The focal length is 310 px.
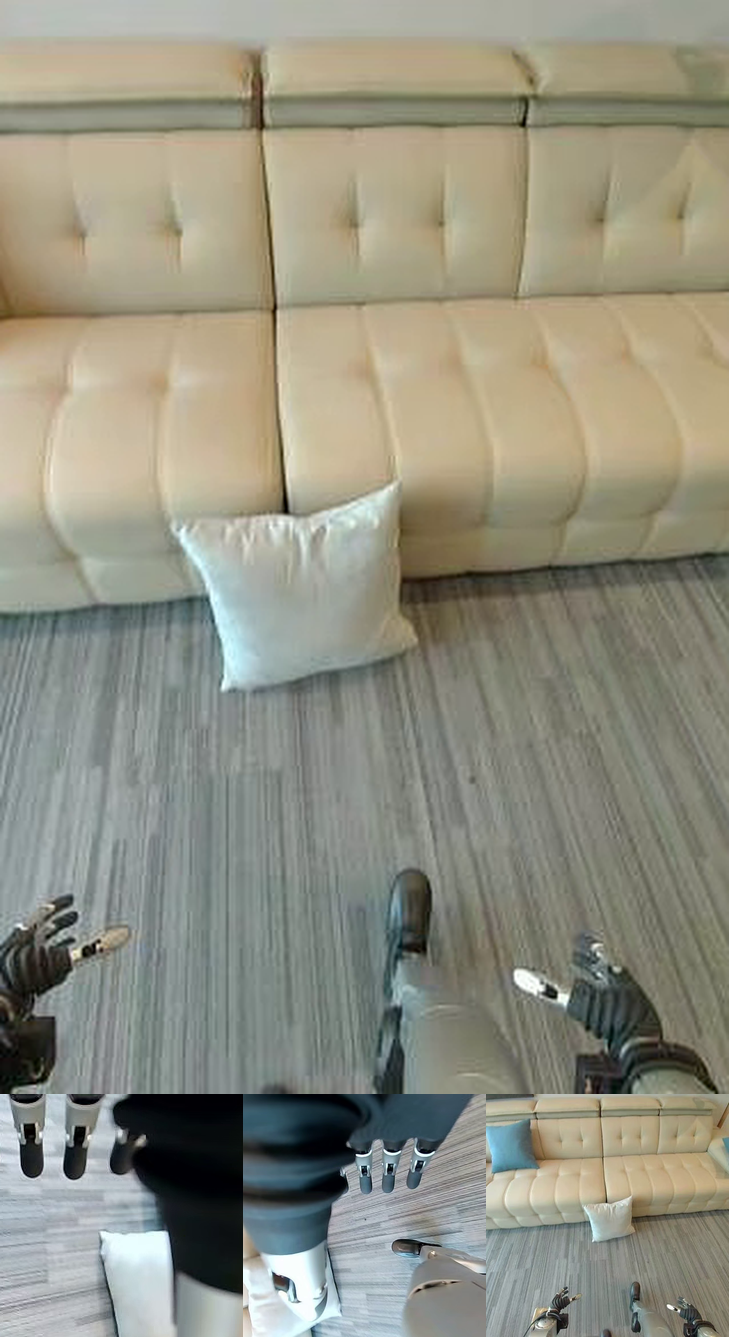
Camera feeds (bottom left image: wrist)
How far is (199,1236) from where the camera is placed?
0.06 meters

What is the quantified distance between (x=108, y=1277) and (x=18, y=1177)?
13.60 inches

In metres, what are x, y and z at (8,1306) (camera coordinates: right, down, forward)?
(-0.244, 0.198, 0.640)

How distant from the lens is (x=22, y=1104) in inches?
5.74

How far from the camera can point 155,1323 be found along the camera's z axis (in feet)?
2.68

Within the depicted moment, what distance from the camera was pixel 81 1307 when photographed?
757 millimetres

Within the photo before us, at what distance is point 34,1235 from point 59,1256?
0.08m

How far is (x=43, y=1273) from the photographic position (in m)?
0.69

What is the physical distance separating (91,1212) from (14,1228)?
0.680ft

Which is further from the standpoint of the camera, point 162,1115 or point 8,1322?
point 8,1322

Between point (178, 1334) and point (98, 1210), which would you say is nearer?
point (178, 1334)

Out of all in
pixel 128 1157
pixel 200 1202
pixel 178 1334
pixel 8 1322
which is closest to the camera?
pixel 200 1202

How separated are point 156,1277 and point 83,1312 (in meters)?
0.20

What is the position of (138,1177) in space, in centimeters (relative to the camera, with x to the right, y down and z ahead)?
(0.4, -0.9, 7.5)

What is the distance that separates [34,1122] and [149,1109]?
4.54 inches

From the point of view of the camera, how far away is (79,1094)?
0.431 feet

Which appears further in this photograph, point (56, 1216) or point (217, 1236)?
point (56, 1216)

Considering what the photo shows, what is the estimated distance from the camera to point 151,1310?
81.0cm

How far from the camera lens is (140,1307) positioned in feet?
2.64

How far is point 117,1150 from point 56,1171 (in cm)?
59.8

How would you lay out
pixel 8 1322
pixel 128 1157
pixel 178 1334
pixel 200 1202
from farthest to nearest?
pixel 8 1322
pixel 128 1157
pixel 178 1334
pixel 200 1202

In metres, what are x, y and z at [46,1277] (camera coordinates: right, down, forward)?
(-0.175, 0.143, 0.698)

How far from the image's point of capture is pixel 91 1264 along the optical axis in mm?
779
